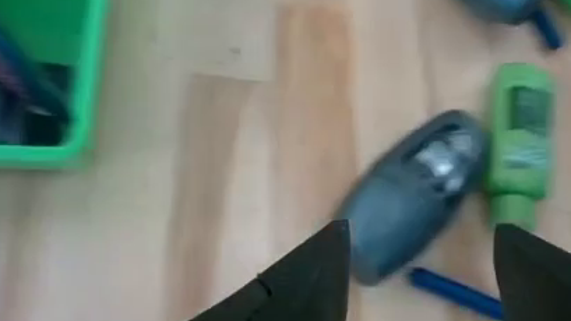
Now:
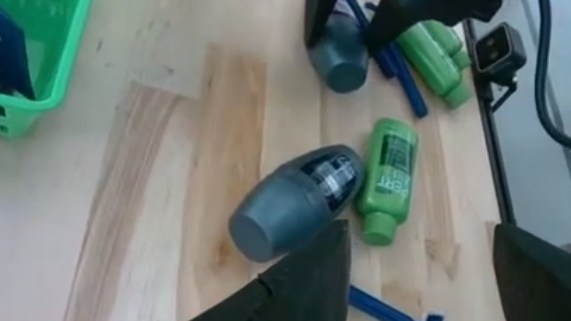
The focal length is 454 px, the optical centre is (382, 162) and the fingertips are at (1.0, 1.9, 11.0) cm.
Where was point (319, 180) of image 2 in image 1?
[429, 169]
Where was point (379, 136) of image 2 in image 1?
[503, 89]
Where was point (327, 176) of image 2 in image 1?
[440, 162]
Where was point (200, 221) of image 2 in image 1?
[291, 232]
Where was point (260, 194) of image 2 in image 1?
[357, 199]
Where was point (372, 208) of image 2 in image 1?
[501, 189]
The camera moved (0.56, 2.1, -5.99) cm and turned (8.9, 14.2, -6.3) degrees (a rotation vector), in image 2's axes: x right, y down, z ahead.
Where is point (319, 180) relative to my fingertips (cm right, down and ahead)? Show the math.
Same point in image 1: (429, 169)
Lens distortion: small
Without the rotation = (429, 169) rotated by (-8.9, -14.2, 6.3) degrees = (311, 240)
Disparity in y = 240 − 180 = 60 px
Pixels from centre = 240 − 162 = 78 px
Depth = (focal length × move down − pixels from centre × move ahead) ÷ disparity = (454 × 2.1 − 78 × (-5.99)) ÷ 60 = (953.4 − (-467.22)) ÷ 60 = 1420.62 ÷ 60 = 23.7 cm
Right of the camera = (x − centre x) × depth ÷ focal length = (319 − 382) × 23.7 ÷ 454 = -3.3 cm
Down from the camera = (y − centre y) × depth ÷ focal length = (180 − 162) × 23.7 ÷ 454 = 0.9 cm
From the fingertips = (right, down, depth) − fingertips = (-3.3, 0.9, 23.7) − (1.0, 1.9, 11.0) = (-4.3, -1.0, 12.7) cm
Between the fingers? no
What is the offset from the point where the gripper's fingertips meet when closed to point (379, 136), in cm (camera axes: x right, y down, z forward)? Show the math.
Same point in image 1: (503, 89)
Lens distortion: small
Without the rotation = (503, 89) rotated by (-8.9, -14.2, 6.3) degrees = (390, 169)
Disparity in y = 169 − 136 = 33 px
Pixels from centre = 169 − 162 = 7 px
Depth = (focal length × move down − pixels from centre × move ahead) ÷ disparity = (454 × 2.1 − 7 × (-5.99)) ÷ 33 = (953.4 − (-41.93)) ÷ 33 = 995.33 ÷ 33 = 30.2 cm
Right of the camera = (x − centre x) × depth ÷ focal length = (379 − 382) × 30.2 ÷ 454 = -0.2 cm
Down from the camera = (y − centre y) × depth ÷ focal length = (136 − 162) × 30.2 ÷ 454 = -1.7 cm
From the fingertips = (right, down, depth) − fingertips = (-0.2, -1.7, 30.2) − (1.0, 1.9, 11.0) = (-1.2, -3.6, 19.2) cm
Between the fingers? no
